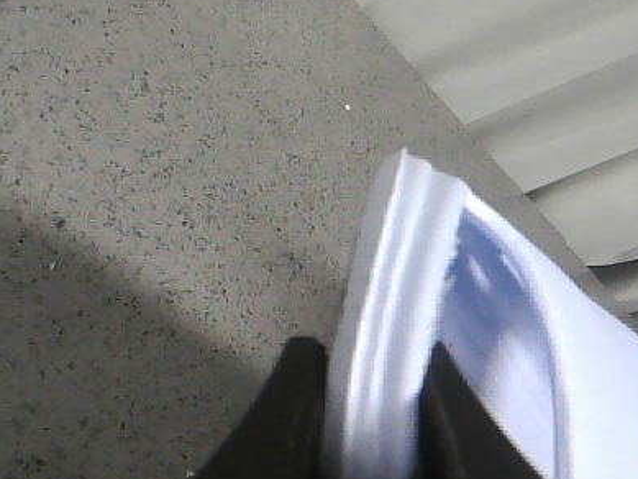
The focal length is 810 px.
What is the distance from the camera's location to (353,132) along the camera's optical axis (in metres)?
0.535

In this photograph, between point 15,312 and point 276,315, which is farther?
point 276,315

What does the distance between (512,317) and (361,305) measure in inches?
1.84

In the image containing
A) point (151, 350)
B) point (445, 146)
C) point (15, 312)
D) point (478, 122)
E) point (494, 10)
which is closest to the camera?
point (15, 312)

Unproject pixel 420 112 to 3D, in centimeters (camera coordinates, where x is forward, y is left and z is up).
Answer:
(63.8, -8.1, 10.2)

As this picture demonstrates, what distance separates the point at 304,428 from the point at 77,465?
9.22 inches

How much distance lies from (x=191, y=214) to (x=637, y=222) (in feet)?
1.951

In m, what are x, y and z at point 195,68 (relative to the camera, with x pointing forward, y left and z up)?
(0.413, 0.063, 0.088)

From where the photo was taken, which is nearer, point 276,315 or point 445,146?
point 276,315

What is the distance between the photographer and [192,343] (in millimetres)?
362

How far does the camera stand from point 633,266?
3.221ft

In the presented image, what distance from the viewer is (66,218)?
12.70 inches

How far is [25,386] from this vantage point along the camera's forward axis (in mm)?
291

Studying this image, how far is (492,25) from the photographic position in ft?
2.052

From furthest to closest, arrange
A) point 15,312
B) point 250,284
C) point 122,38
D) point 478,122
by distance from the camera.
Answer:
1. point 478,122
2. point 250,284
3. point 122,38
4. point 15,312

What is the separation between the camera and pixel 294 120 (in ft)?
1.567

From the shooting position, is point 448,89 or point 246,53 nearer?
point 246,53

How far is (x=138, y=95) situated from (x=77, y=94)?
0.036m

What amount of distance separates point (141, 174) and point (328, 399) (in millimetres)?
280

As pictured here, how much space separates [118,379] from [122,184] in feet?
0.269

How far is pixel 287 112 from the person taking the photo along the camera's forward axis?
1.558ft

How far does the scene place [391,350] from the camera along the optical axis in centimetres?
9.7

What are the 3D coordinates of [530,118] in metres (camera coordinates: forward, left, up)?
(0.721, -0.193, 0.110)
